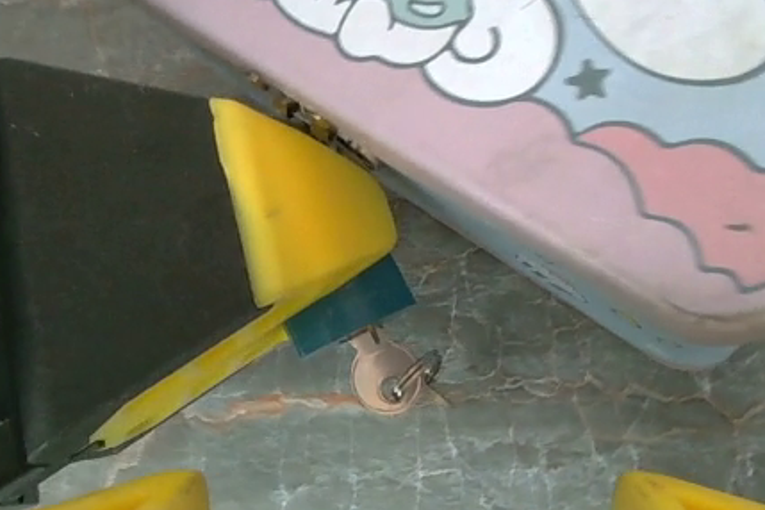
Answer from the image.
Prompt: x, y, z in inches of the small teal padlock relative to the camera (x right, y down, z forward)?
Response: -0.4, 0.5, 5.1

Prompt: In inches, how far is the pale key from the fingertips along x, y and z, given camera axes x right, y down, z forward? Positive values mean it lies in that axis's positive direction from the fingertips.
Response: -0.2, -0.4, 1.6

